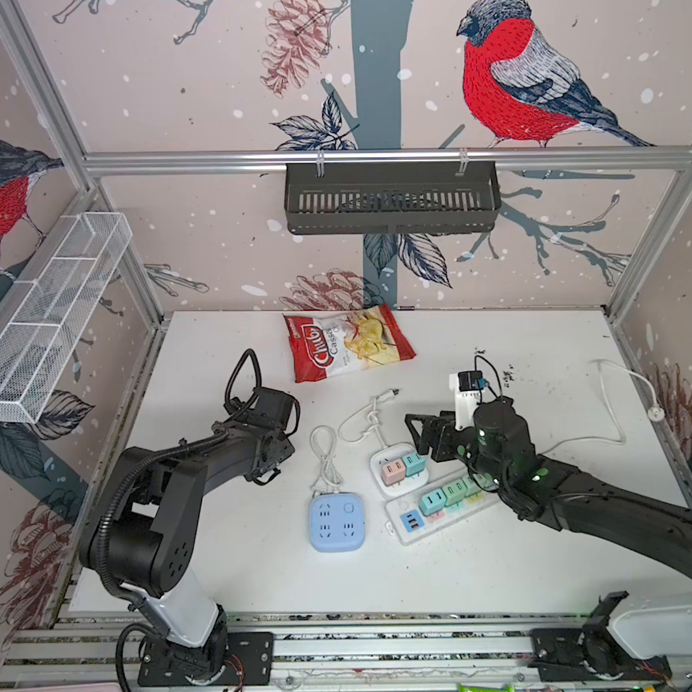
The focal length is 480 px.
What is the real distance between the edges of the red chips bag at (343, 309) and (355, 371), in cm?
16.2
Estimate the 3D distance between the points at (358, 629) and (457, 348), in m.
0.641
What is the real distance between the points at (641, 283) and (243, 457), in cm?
102.9
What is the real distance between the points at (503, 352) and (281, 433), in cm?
57.3
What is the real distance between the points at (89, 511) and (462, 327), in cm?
91.9
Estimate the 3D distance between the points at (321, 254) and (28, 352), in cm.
63.1
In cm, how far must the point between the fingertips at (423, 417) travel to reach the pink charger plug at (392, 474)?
12.2
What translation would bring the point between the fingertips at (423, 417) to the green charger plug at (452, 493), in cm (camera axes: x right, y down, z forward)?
5.2, 13.4, 0.3
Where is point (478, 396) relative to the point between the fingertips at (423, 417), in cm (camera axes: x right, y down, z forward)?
7.0, -4.7, -10.8
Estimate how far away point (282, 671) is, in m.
0.743
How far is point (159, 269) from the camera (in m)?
1.177
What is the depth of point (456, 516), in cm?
86.9
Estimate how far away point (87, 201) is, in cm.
95.3
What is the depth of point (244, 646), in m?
0.755
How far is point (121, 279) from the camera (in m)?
1.138
